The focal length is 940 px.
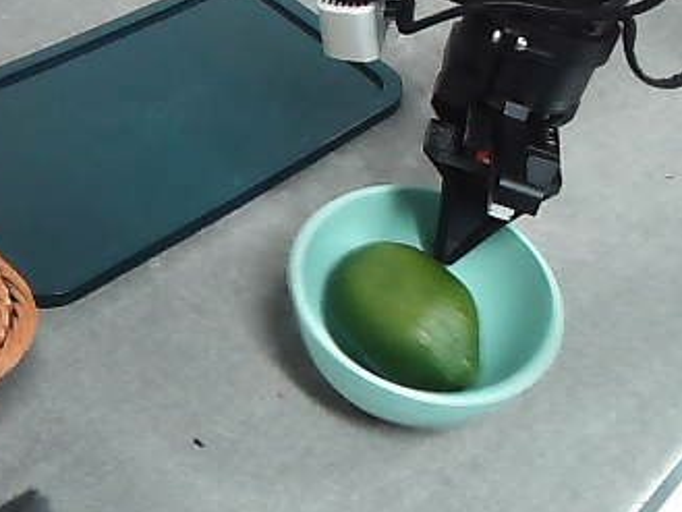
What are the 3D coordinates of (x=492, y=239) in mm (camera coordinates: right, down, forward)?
(73, -8, 449)

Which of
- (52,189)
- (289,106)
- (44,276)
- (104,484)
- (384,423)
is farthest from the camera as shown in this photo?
(289,106)

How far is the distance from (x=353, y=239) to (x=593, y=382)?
0.136m

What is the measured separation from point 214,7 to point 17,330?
321 millimetres

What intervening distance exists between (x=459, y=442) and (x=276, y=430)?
0.083 m

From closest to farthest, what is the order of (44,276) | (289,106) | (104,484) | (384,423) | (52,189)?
(104,484)
(384,423)
(44,276)
(52,189)
(289,106)

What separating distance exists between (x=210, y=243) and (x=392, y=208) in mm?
100

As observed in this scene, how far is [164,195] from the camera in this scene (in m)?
0.503

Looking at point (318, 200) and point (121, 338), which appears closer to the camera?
point (121, 338)

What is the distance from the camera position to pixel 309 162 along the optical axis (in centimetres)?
53.5

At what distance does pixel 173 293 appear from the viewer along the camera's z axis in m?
0.466

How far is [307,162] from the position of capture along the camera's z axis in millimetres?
533

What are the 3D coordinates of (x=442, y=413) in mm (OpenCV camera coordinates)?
(43, 66, 392)

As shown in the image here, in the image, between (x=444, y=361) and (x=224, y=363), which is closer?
(x=444, y=361)

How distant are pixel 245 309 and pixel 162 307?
1.56 inches

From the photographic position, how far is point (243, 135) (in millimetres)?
541

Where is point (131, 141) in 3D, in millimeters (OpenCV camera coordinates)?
(-116, -63, 530)

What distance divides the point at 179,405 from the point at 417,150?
0.713 feet

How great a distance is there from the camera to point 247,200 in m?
0.510

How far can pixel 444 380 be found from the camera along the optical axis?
0.409m

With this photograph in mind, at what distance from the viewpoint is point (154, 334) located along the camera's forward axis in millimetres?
448

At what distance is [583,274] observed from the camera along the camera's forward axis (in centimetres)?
49.9

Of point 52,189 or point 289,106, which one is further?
point 289,106
